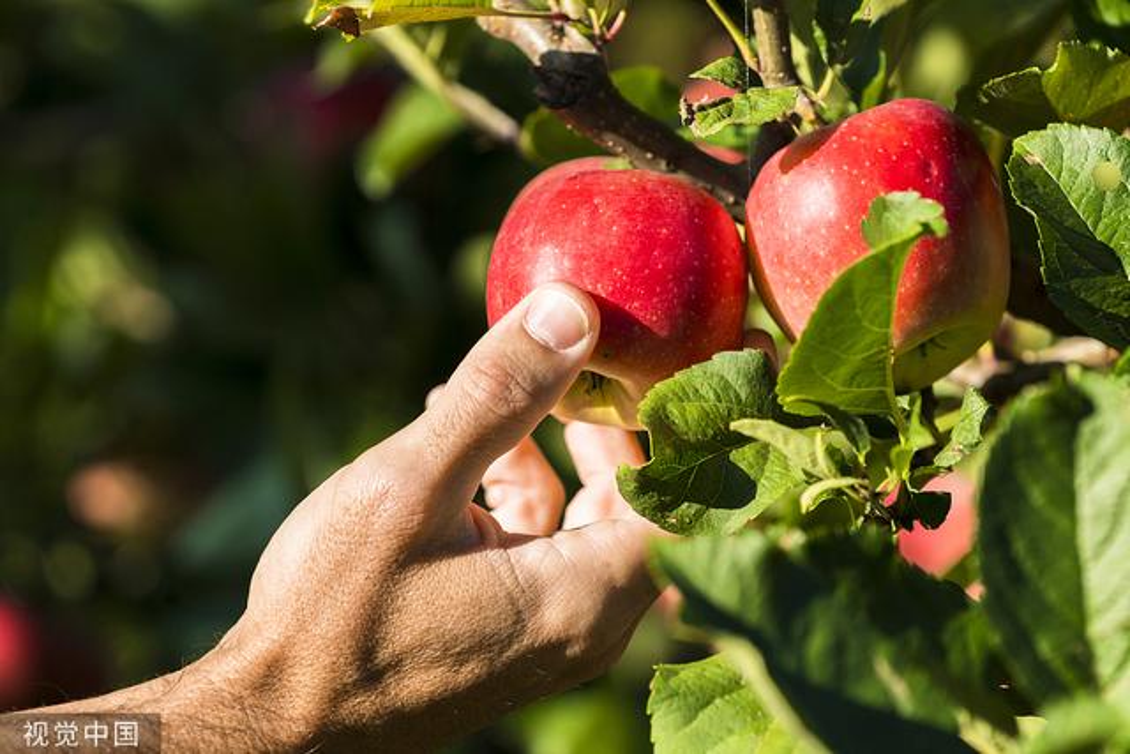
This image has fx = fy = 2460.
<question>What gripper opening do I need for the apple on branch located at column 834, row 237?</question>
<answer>0.075 meters</answer>
